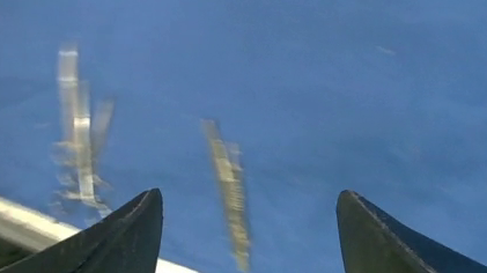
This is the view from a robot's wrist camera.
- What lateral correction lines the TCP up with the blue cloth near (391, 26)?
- right by 4in
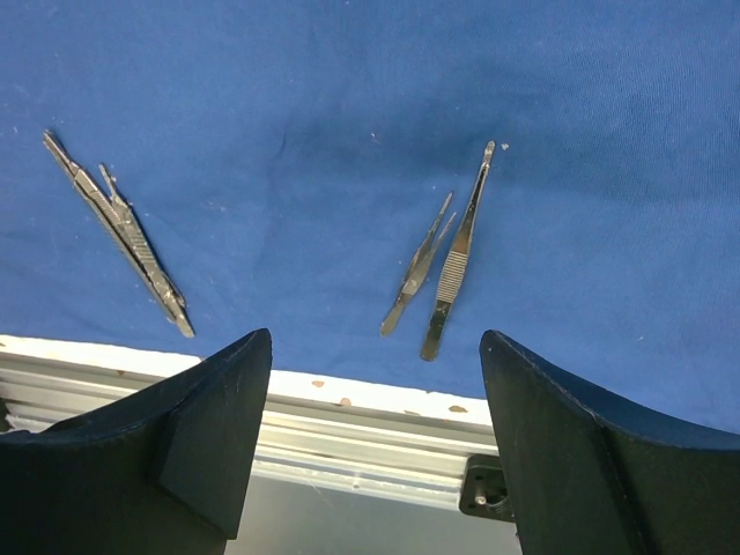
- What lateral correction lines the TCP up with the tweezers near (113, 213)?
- left by 6in
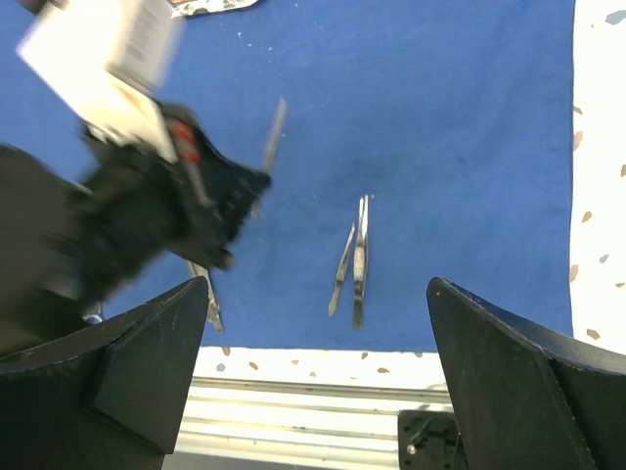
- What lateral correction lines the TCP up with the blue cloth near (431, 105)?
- right by 4in
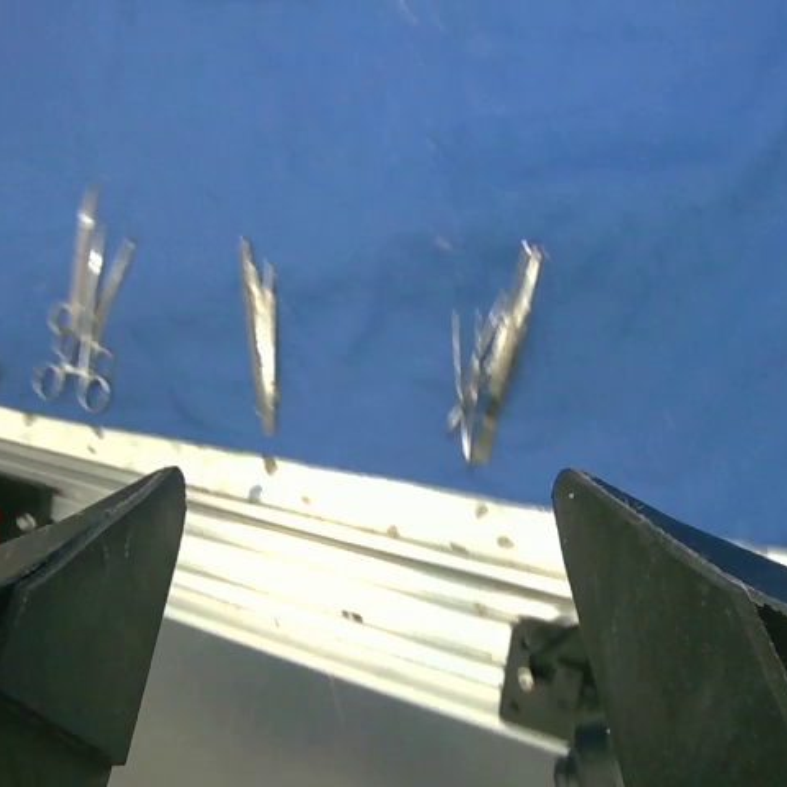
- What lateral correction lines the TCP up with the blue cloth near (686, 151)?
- right by 7in
